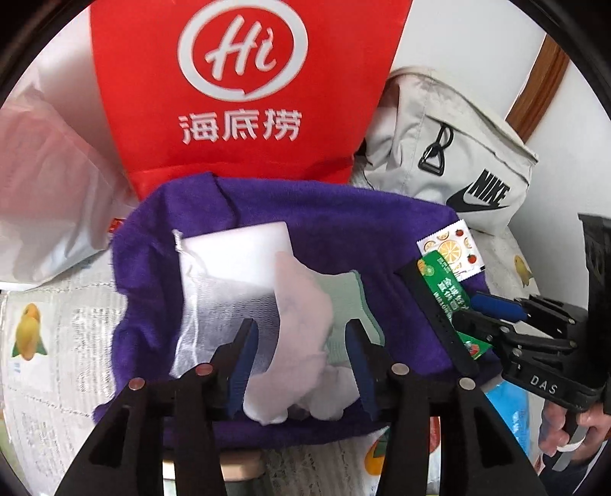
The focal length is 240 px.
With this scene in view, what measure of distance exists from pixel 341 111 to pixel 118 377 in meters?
0.25

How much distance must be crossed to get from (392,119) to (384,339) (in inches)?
9.12

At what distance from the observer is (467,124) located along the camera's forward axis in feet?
0.61

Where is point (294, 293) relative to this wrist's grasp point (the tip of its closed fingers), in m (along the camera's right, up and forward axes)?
(-0.004, 0.018, 0.008)

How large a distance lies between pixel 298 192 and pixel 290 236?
0.04 m

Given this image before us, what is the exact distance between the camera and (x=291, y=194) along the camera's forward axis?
8.32 inches

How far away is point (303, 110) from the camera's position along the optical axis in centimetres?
15.2

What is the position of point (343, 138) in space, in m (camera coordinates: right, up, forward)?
(0.036, 0.111, 0.182)

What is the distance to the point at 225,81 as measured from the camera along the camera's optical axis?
0.386 ft

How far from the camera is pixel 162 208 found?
0.17 m

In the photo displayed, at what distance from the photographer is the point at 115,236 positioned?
0.436ft

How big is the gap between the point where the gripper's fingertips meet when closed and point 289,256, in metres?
0.05

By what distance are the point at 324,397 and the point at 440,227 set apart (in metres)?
0.23

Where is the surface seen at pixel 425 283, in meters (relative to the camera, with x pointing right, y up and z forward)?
(0.126, -0.019, 0.214)

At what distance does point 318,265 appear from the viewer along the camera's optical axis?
20.7 centimetres

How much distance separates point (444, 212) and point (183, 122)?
0.948 feet

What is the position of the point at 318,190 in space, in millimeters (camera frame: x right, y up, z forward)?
(16, 71, 214)

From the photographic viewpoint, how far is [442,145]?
0.674 ft

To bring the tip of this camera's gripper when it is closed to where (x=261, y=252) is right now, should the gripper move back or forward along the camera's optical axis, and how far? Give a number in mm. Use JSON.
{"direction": "forward", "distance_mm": 25}

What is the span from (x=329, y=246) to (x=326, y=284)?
6.0cm

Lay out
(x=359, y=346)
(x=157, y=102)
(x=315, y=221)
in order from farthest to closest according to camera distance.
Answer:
1. (x=315, y=221)
2. (x=157, y=102)
3. (x=359, y=346)

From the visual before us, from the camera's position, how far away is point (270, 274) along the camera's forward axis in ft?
0.50

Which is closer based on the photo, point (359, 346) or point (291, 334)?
point (359, 346)

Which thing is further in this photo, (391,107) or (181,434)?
(391,107)

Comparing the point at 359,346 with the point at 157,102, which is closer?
the point at 359,346

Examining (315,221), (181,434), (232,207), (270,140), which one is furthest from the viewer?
(315,221)

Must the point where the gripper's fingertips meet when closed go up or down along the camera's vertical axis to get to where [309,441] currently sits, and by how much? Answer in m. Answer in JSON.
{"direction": "down", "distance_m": 0.071}
